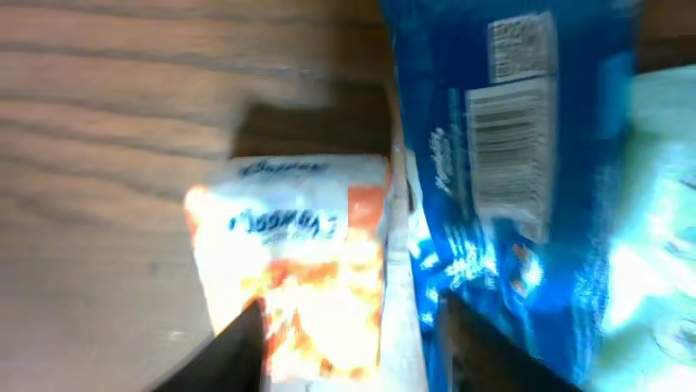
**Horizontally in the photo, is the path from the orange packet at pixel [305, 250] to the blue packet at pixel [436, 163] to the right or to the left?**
right

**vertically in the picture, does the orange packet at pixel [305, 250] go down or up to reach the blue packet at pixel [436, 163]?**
up

